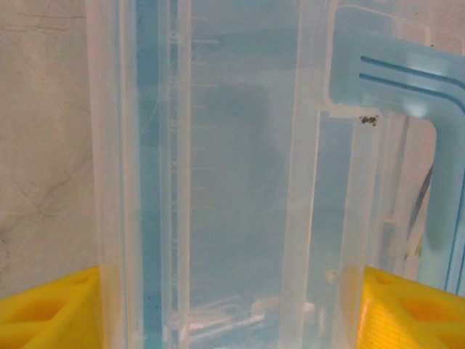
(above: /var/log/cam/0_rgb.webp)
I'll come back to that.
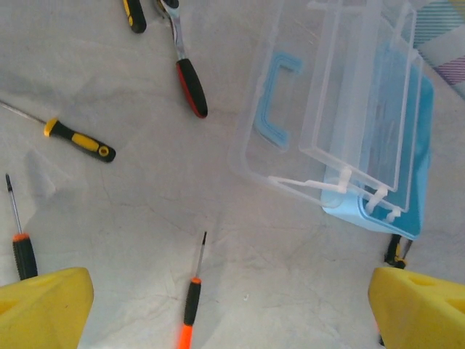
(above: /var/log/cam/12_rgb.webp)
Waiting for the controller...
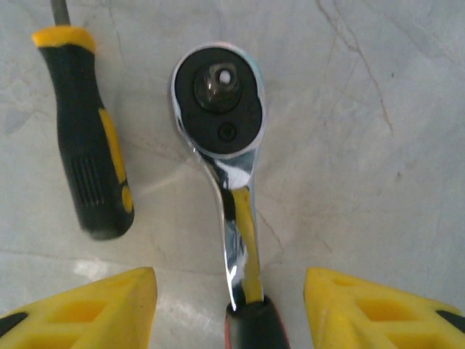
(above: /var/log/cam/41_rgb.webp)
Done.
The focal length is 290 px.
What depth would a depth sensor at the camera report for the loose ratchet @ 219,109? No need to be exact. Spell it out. Eight centimetres.
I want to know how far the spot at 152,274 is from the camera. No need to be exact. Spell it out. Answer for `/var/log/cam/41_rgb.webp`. Nine centimetres.
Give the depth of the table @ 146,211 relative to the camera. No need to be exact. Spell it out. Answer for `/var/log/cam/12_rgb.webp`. Twenty-nine centimetres.
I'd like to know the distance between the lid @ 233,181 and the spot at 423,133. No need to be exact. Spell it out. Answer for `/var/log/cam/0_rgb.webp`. Twenty-six centimetres.
